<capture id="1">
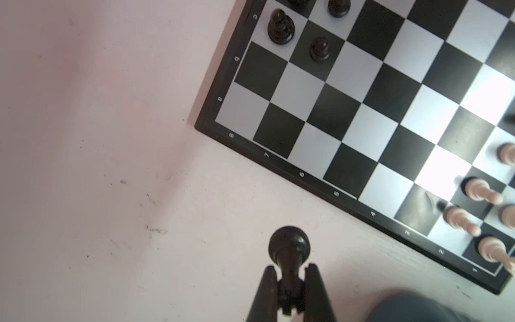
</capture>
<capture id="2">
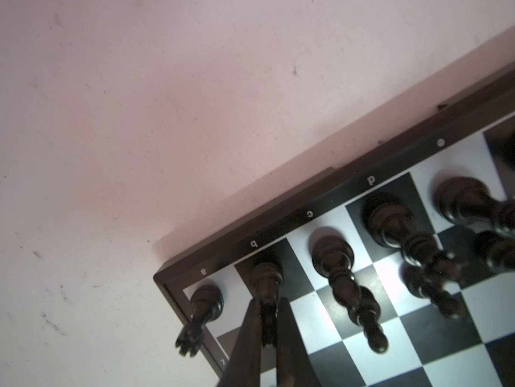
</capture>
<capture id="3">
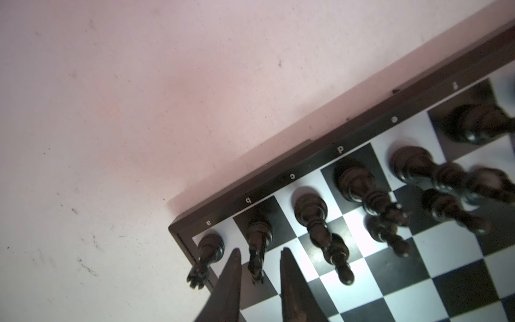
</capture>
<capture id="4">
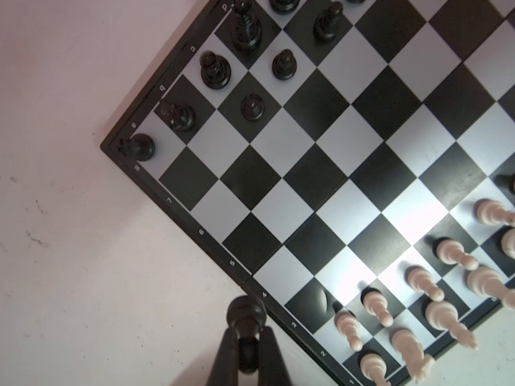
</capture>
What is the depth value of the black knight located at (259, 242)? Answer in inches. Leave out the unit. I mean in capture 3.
4.1
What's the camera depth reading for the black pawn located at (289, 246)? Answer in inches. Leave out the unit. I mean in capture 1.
4.0
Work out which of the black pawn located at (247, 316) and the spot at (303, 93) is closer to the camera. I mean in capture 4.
black pawn located at (247, 316)
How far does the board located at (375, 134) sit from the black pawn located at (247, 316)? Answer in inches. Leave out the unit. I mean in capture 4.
5.6
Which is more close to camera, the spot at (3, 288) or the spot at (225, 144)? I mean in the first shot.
spot at (225, 144)
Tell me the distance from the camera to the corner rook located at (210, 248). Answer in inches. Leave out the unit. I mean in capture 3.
4.5
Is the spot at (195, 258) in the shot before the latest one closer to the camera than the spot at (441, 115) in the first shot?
Yes.
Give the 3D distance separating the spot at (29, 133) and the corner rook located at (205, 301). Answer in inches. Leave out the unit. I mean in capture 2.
5.5
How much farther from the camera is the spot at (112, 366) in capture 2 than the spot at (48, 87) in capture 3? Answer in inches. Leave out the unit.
1.3
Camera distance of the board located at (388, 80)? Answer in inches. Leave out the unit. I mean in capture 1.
6.6
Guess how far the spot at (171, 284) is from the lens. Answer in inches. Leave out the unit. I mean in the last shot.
8.5
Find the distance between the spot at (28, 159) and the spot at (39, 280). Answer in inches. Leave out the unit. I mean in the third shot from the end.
3.1
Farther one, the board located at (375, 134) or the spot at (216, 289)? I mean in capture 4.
spot at (216, 289)
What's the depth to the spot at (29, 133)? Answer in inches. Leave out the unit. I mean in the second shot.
5.2
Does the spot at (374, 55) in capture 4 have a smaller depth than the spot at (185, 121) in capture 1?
Yes.
